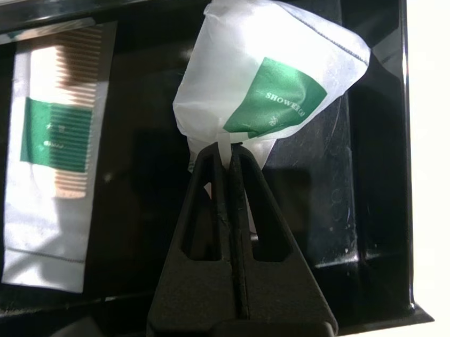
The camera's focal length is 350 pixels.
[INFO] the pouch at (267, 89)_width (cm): 4.7
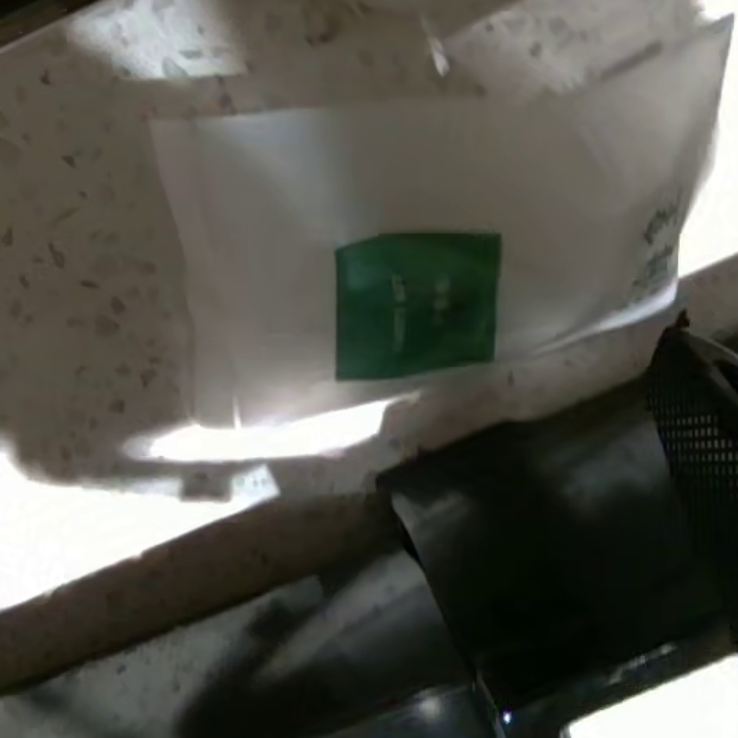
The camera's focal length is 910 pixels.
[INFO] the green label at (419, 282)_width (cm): 2.6
